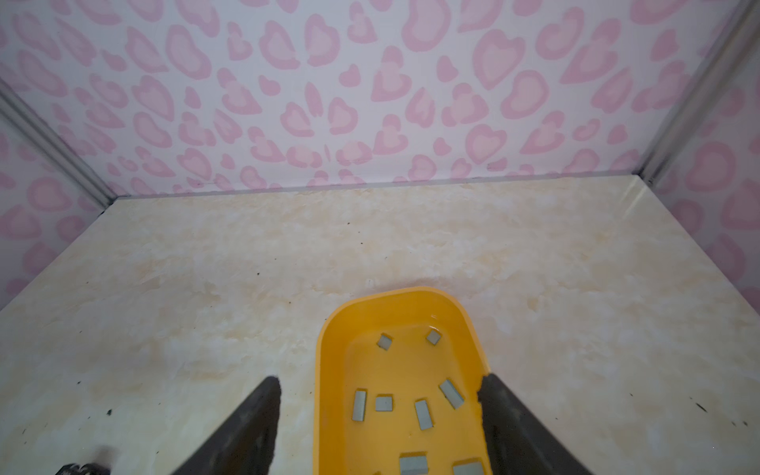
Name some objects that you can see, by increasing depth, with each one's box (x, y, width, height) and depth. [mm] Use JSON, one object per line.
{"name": "small gray block", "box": [415, 400, 18, 30], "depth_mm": 276}
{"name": "small gray block", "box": [439, 379, 25, 30], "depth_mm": 292}
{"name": "small gray block", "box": [375, 396, 18, 16], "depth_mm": 292}
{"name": "small gray block", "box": [352, 390, 15, 32], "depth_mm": 298}
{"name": "yellow plastic tray", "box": [313, 287, 179, 188], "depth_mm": 315}

